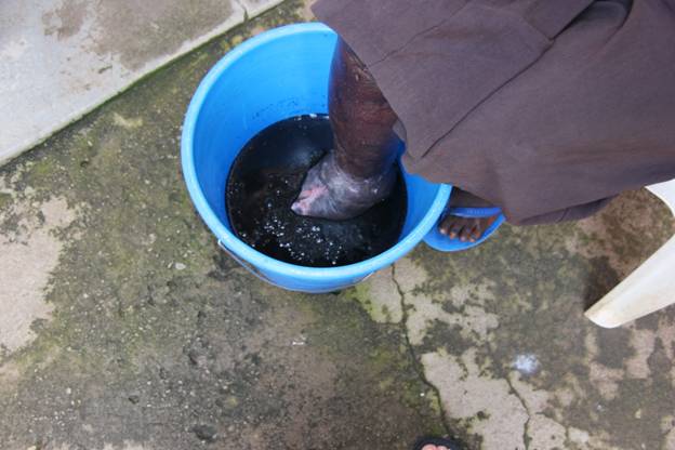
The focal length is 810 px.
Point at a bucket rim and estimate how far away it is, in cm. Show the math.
Pixel: (228, 234)
Edges: (200, 82), (369, 273)
Size in the image = √((369 - 200)² + (273 - 82)²) = 255 px
Real size ≈ 28.2 cm
Distance = focal length × real size / size in the image = 810 × 28.2 / 255 = 89.6 cm
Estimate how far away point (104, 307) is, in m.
1.15
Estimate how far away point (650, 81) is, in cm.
70.6
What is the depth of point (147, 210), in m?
1.18
